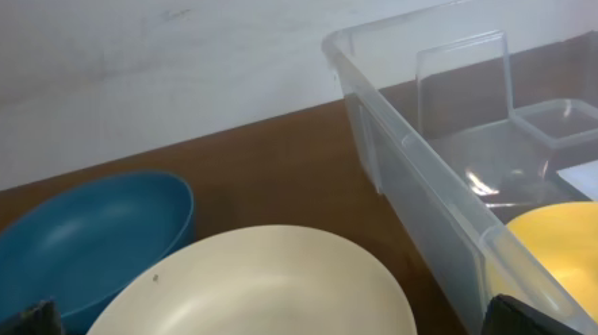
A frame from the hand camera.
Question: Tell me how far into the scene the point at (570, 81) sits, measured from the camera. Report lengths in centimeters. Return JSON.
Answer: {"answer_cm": 47.5}

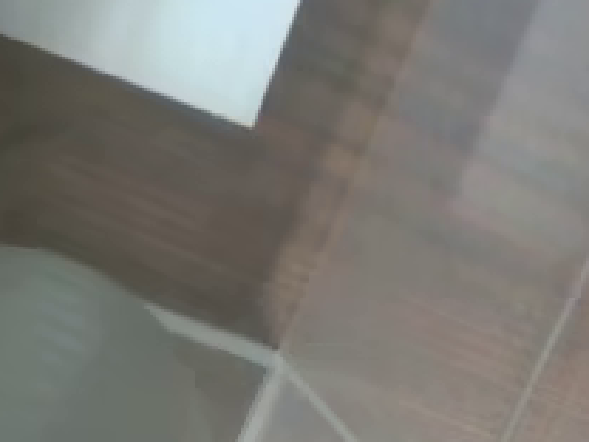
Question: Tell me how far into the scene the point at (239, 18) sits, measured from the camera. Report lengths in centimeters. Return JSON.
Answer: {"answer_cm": 18.2}

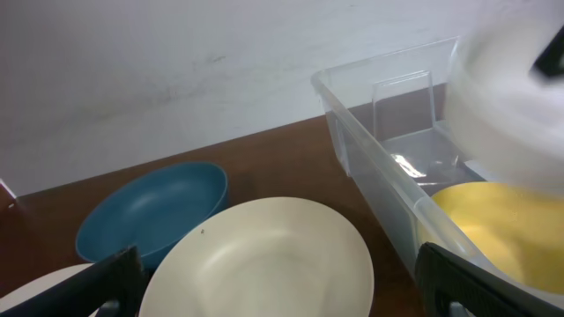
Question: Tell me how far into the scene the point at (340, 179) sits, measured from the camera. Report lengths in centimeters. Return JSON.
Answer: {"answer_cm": 41.8}

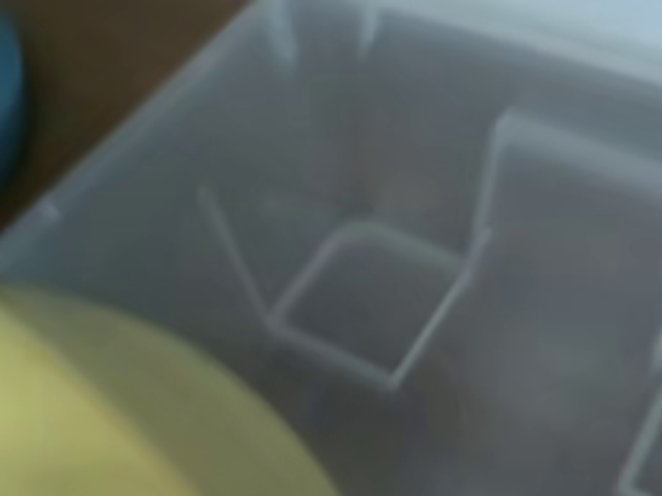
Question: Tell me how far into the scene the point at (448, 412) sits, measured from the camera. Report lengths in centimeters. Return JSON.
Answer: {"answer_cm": 34.9}

